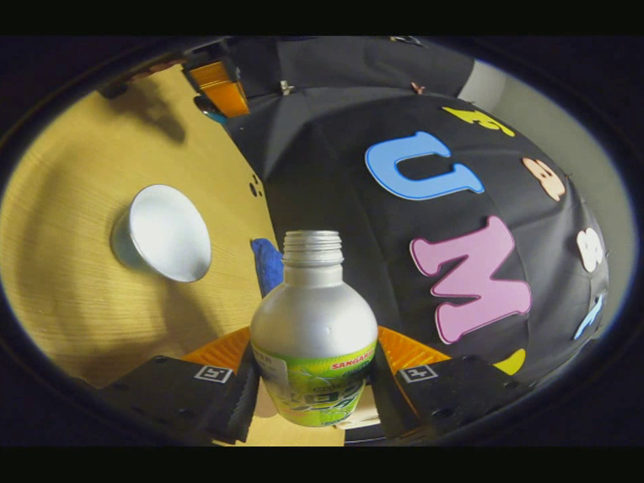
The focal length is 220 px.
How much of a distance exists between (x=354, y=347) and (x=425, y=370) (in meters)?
0.037

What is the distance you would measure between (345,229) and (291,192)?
21.2 centimetres

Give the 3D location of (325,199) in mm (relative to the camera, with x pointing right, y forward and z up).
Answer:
(9, 601, 136)

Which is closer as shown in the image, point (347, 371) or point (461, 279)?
point (347, 371)

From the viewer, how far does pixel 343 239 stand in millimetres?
569

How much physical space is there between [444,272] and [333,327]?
1.593 ft

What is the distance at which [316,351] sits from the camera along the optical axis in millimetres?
83

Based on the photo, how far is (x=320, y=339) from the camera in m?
0.085

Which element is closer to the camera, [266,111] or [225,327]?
[225,327]

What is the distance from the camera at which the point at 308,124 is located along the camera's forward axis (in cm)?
54.6

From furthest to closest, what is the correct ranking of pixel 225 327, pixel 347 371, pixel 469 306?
1. pixel 469 306
2. pixel 225 327
3. pixel 347 371

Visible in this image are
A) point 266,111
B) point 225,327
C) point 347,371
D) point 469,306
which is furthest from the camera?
point 266,111

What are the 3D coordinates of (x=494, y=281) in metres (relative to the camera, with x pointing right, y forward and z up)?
(0.457, 0.418, -0.114)

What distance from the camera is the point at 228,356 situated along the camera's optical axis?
0.093 metres

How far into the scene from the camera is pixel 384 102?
54.3cm

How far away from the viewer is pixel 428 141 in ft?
1.762

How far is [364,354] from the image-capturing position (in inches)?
3.61

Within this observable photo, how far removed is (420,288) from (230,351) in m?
0.484

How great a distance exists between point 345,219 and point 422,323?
1.216 ft

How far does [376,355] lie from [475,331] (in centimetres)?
50.5

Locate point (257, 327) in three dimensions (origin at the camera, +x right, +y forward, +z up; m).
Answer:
(-0.032, 0.096, -0.049)

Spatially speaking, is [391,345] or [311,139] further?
[311,139]

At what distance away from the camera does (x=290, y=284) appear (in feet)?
0.339
